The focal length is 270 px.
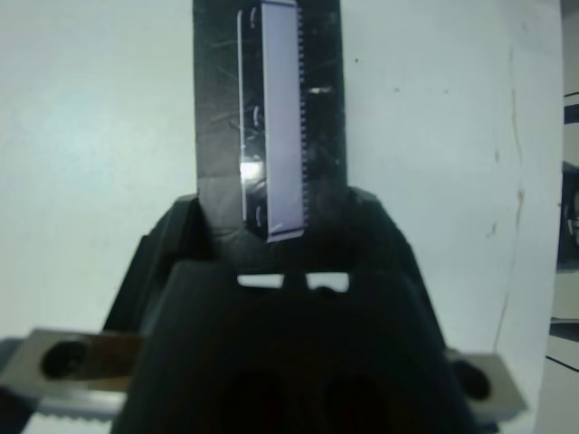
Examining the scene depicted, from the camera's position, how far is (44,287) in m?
0.138

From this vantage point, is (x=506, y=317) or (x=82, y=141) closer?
(x=82, y=141)

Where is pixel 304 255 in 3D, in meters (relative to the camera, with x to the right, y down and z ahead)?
(0.010, 0.013, 0.097)

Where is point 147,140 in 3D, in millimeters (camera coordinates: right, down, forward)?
(-71, -43, 148)

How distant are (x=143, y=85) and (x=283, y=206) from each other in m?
0.115

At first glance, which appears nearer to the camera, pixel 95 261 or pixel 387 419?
pixel 387 419

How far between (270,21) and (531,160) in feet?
0.692

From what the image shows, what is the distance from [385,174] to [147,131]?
146 mm

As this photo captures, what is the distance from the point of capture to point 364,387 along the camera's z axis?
0.136 feet

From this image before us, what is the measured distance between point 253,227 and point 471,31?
208 mm

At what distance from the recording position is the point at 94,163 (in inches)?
5.62

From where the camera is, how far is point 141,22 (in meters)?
0.147

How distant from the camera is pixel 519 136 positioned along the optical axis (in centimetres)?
18.6

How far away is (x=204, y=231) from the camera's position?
0.099 metres

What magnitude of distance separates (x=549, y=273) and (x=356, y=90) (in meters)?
0.200

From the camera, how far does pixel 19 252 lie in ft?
0.447

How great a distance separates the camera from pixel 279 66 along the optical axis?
0.095m

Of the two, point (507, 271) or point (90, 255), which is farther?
point (507, 271)

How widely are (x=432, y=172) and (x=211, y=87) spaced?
150 millimetres

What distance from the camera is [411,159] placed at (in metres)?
0.174

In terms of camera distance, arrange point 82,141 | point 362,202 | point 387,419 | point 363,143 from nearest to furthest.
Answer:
1. point 387,419
2. point 362,202
3. point 82,141
4. point 363,143

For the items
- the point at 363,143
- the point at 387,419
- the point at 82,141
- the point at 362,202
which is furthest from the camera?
the point at 363,143

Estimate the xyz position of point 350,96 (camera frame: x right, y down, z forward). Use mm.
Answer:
(47, -77, 167)
